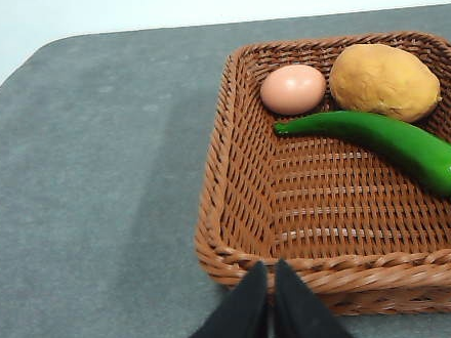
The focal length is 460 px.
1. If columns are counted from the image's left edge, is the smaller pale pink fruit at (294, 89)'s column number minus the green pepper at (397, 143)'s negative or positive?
Negative
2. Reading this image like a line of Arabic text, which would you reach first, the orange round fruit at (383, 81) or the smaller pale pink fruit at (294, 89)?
The orange round fruit
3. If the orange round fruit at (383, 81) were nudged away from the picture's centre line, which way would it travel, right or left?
Right
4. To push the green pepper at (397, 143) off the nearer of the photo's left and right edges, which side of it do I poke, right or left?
Left
